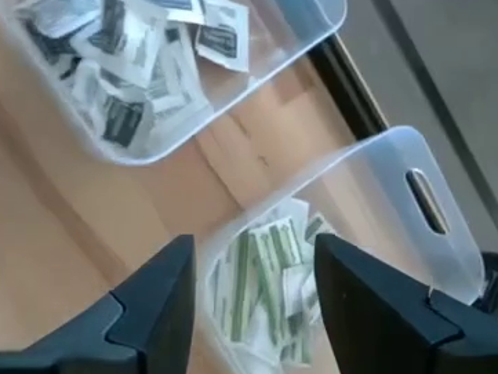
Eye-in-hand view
The correct sideways move for the gripper to avoid the white printed packet at [64, 6] is to the right.
best vertical move in the frame to get away from the white printed packet at [64, 6]: down
Moving the thin white packet at [222, 35] over to the white printed packet at [64, 6] requires a horizontal shift in the frame to the left.
